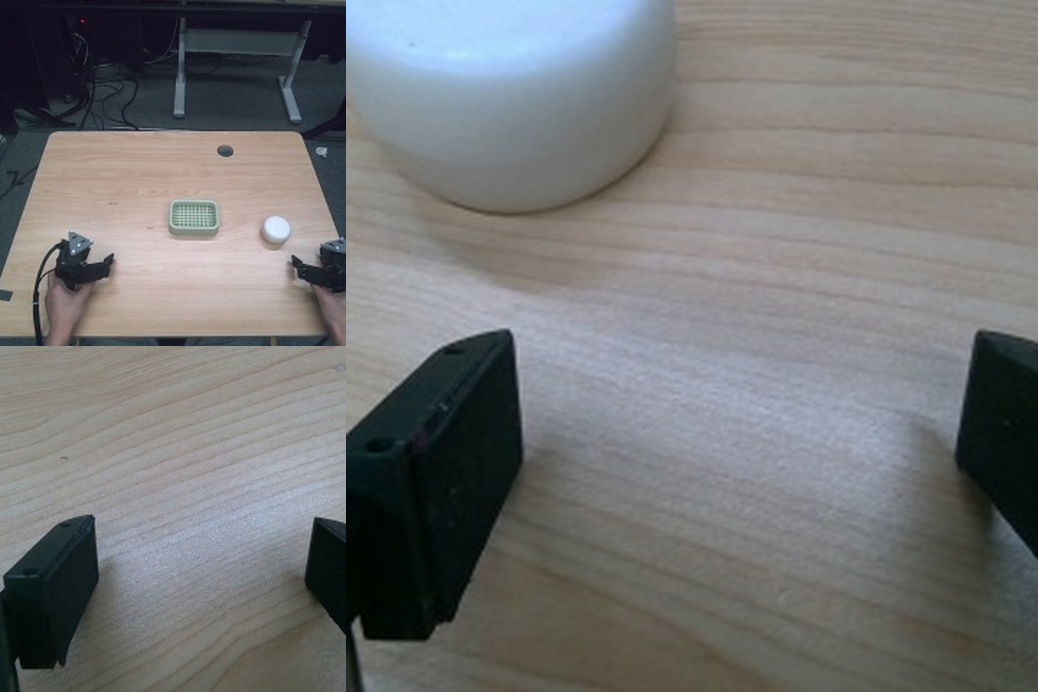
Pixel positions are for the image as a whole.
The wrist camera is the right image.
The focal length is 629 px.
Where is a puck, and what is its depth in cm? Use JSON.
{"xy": [500, 90], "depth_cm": 10.3}
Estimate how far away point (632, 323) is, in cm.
11.7
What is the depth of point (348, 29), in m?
0.105
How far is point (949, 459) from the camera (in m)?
0.104
